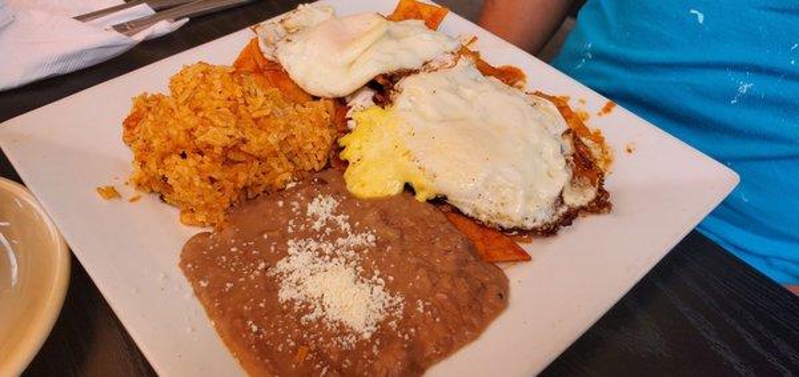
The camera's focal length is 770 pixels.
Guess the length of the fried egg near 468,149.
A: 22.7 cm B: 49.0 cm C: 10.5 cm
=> C
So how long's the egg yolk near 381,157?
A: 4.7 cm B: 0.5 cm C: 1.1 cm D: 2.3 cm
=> A
